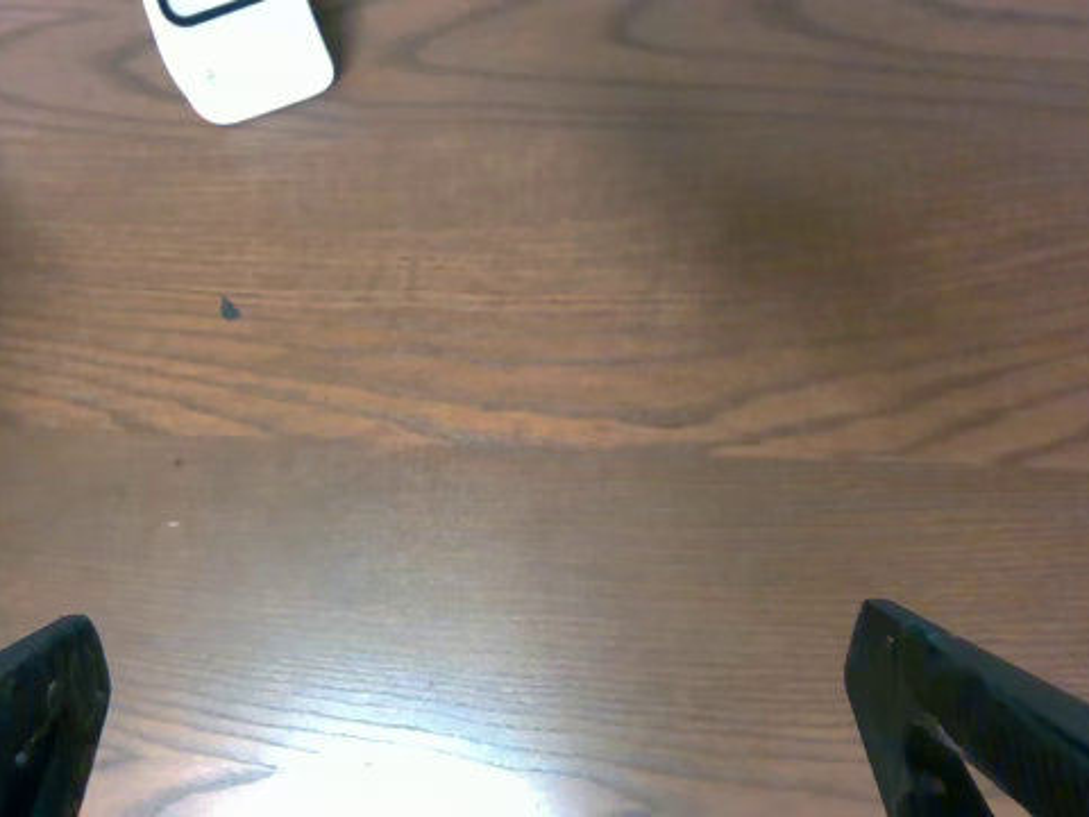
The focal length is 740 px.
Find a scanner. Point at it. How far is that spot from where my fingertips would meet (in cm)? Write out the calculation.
Where the fingertips would meet: at (460, 676), depth ≈ 9.5 cm
Scanner: at (237, 53), depth ≈ 41.2 cm
Ahead = object depth − fingertip depth = 41.2 − 9.5 = 31.7 cm
Right of the fingertips ≈ -12.7 cm
Down from the fingertips ≈ -23.3 cm
Distance = √(ahead² + right² + down²) = √(31.7² + (-12.7)² + (-23.3)²) = 41.3 cm
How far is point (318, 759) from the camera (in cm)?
39.1
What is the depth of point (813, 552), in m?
0.375
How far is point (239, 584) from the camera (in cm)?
41.3
